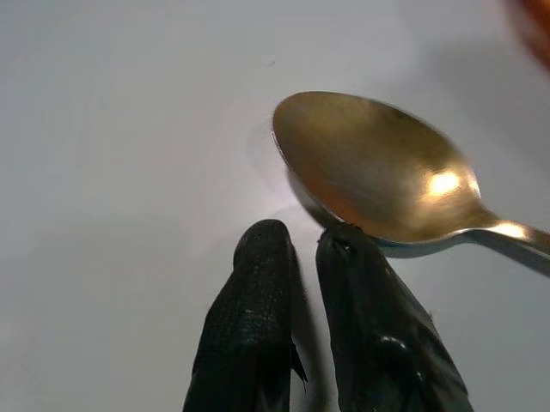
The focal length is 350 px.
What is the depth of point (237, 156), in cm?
12.1
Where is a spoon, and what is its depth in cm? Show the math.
Pixel: (382, 171)
Edges: (275, 112), (502, 235)
Span in pixels = √((502 − 275)² + (235 − 112)²) = 258 px
Physical span ≈ 7.7 cm
Distance from the camera = focal length × physical span / span in pixels = 350 × 7.7 / 258 = 10.4 cm
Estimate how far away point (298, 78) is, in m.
0.13
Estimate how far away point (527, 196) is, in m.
0.10
